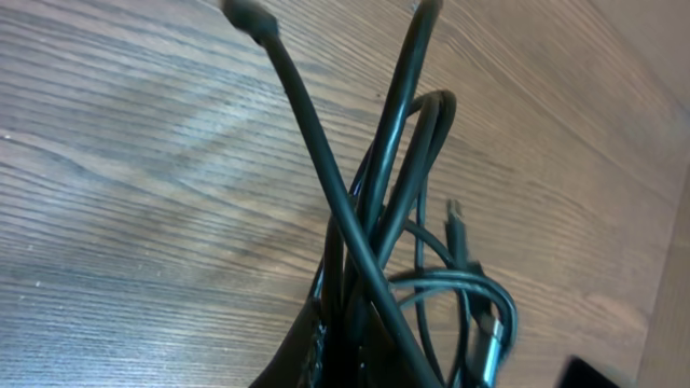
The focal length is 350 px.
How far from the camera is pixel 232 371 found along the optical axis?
0.899ft

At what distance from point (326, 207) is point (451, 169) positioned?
0.486 feet

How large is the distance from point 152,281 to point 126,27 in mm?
167

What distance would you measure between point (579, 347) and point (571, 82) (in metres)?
0.397

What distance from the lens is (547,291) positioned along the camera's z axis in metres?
0.477

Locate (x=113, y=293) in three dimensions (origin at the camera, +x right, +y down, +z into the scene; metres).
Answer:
(-0.154, 0.066, 0.230)

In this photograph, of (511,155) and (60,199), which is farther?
(511,155)

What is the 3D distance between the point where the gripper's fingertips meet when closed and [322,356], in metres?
0.023

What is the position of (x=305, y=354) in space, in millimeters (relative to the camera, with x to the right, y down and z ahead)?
(-7, 29, 64)

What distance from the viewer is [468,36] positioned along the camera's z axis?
0.361 meters

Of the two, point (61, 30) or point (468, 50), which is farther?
point (468, 50)

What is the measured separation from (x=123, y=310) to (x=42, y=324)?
42 mm

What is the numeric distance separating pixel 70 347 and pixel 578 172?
58.1 cm

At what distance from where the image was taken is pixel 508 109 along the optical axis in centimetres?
40.2

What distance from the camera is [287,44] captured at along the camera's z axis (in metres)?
0.270

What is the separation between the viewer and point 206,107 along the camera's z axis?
0.809 ft

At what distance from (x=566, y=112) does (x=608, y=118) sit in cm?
10.9

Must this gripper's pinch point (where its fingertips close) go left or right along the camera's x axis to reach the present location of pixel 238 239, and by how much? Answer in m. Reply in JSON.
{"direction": "left", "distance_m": 0.081}

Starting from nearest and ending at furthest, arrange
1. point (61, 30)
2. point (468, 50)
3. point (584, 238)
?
point (61, 30) → point (468, 50) → point (584, 238)

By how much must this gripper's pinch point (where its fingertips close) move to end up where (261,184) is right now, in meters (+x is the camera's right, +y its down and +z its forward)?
(-0.064, -0.041, 0.176)

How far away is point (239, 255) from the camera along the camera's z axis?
268 millimetres

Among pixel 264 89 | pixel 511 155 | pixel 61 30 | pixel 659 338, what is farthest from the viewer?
pixel 659 338

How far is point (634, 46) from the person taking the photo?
1.729 feet

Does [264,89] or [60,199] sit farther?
[264,89]

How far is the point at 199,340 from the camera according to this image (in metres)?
0.260

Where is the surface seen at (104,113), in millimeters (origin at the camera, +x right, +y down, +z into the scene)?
(-152, -51, 218)

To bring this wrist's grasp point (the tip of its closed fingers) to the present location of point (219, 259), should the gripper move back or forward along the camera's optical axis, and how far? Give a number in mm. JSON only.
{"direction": "forward", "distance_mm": 166}
